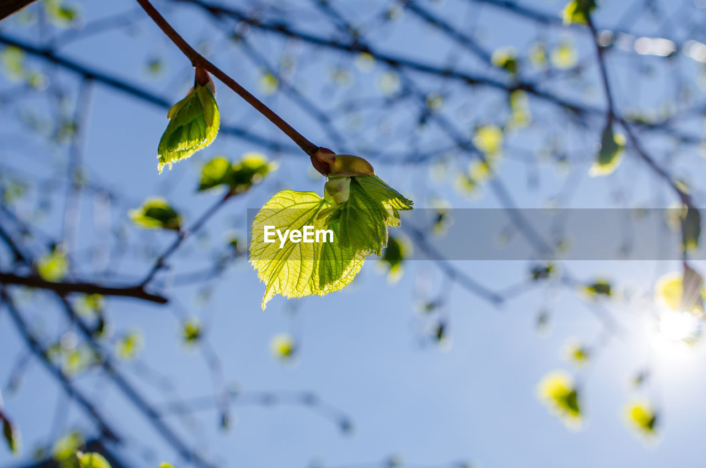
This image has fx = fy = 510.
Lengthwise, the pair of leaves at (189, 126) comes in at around 1.0 in.
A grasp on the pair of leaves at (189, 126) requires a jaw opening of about 0.5 in.
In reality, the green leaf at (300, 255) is 1.0 in wide.
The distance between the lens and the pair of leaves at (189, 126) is 4.8 in.
